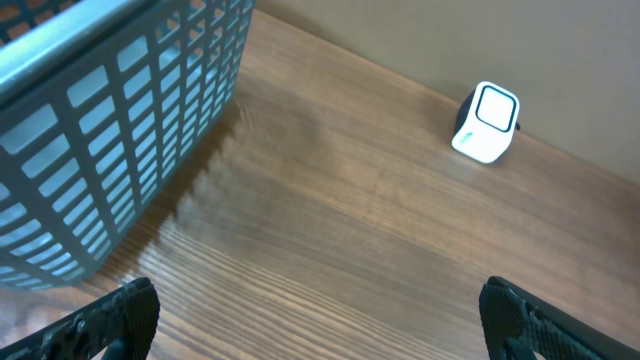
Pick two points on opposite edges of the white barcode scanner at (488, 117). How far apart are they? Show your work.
True size: about 14.1 cm
Endpoints: (469, 156), (503, 88)
Size in the image = sqrt((503 - 469)^2 + (156 - 88)^2) = 76 px
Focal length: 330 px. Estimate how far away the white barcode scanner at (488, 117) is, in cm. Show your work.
Distance from the camera = focal length * true size / size in the image = 330 * 14.1 / 76 = 61.2 cm
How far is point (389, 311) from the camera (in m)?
0.40
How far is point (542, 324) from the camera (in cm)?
6.9
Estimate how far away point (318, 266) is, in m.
0.41
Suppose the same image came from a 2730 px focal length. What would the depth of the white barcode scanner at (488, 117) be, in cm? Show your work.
Distance from the camera = focal length * true size / size in the image = 2730 * 14.1 / 76 = 506.5 cm
